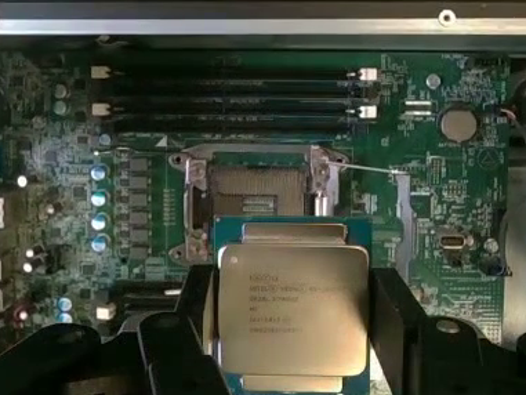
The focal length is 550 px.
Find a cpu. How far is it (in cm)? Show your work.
Position in the image: (293, 310)
Endpoints: (292, 218), (292, 392)
Span in pixels = 392 - 218 = 174 px
True span ≈ 4.4 cm
Depth = focal length × true span / span in pixels = 550 × 4.4 / 174 = 13.9 cm
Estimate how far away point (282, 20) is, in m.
0.16
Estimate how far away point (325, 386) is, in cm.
13.7
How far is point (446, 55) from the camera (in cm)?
31.3
